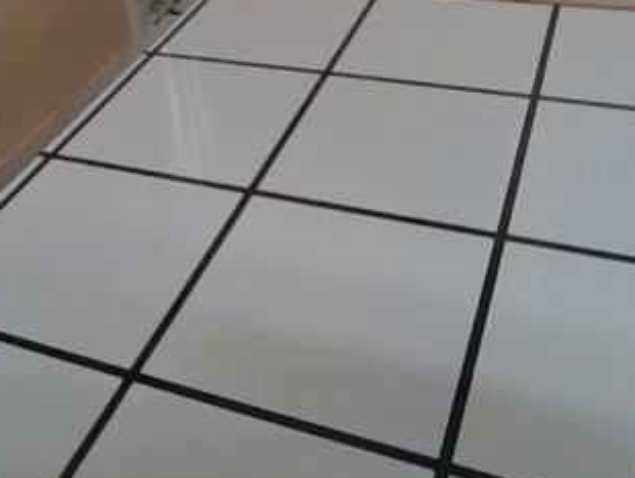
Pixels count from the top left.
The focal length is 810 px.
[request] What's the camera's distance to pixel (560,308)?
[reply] 279 millimetres.
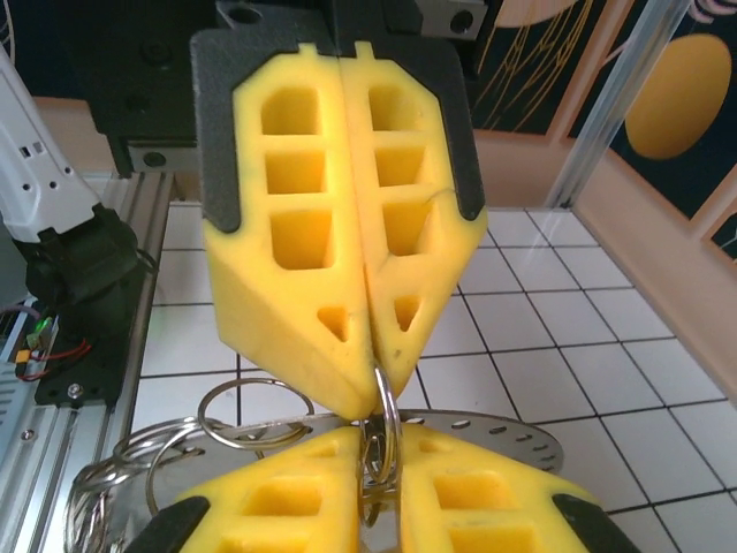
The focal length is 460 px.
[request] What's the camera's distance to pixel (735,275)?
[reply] 606 millimetres.
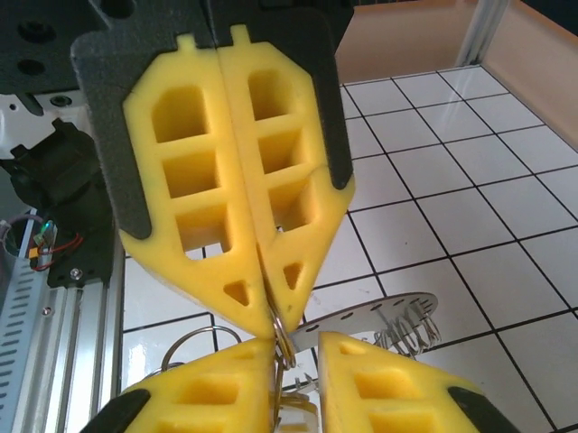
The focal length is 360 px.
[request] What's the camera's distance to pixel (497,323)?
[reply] 397 millimetres.
